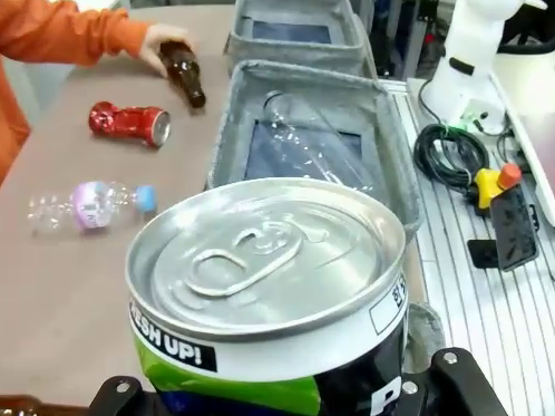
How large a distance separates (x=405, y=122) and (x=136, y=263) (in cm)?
84.8

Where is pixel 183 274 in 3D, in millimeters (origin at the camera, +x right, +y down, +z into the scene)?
(-23, 16, 96)

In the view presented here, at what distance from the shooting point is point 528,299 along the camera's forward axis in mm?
581

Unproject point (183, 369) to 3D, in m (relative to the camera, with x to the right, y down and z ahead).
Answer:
(-0.021, 0.036, 0.084)

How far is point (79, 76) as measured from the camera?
2.289ft

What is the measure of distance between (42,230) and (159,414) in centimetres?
45.7

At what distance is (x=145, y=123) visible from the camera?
1.788ft

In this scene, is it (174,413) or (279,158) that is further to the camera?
(279,158)

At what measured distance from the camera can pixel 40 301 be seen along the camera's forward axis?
16.05 inches

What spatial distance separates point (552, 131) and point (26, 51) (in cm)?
109.0

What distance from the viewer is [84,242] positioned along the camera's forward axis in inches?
18.20

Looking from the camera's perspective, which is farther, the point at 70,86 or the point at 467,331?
the point at 70,86

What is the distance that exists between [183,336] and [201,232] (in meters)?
0.04

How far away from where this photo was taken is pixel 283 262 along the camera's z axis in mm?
95

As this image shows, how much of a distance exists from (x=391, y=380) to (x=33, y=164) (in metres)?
0.62

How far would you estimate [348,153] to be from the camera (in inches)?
22.29

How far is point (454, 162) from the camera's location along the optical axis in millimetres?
765

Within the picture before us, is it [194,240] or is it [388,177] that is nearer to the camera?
[194,240]

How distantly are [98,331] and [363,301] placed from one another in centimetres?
39.1

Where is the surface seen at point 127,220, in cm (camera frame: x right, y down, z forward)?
(-18.9, 1.4, 48.7)

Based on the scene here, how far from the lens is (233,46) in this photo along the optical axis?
62.8cm

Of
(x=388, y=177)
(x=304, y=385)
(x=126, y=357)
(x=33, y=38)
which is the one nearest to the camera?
(x=304, y=385)

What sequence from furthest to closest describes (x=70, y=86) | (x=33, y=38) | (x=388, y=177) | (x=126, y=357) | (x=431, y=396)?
(x=70, y=86), (x=33, y=38), (x=388, y=177), (x=126, y=357), (x=431, y=396)
